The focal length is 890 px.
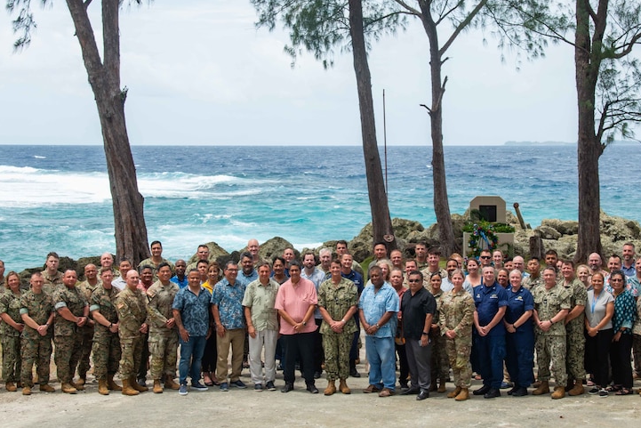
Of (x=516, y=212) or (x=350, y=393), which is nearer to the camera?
(x=350, y=393)

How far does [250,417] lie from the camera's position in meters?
8.79

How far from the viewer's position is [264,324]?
33.8 ft

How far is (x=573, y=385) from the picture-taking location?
9752mm

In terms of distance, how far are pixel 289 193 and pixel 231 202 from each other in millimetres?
7156

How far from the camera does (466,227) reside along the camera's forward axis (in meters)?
20.3

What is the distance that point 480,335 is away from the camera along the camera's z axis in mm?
9666

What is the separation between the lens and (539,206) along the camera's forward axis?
5679cm

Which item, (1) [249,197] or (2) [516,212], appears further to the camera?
(1) [249,197]

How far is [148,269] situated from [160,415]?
8.14ft

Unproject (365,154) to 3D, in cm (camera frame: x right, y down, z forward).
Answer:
(98, -128, 1921)

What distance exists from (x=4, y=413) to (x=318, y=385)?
3528mm

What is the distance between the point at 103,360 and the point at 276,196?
46757mm

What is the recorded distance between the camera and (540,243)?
69.1ft

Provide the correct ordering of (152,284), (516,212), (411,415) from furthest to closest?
(516,212) → (152,284) → (411,415)

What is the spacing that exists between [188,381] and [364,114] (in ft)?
30.8

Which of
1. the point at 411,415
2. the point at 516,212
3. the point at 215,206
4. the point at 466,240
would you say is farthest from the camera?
the point at 215,206

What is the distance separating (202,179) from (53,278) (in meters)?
58.9

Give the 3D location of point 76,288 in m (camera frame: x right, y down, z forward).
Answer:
(-2.85, 0.87, 10.41)

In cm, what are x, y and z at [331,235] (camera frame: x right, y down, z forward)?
(52, 103, 4274)

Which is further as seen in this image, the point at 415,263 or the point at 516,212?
the point at 516,212

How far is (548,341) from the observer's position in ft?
31.5

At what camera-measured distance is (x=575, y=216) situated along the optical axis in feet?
172
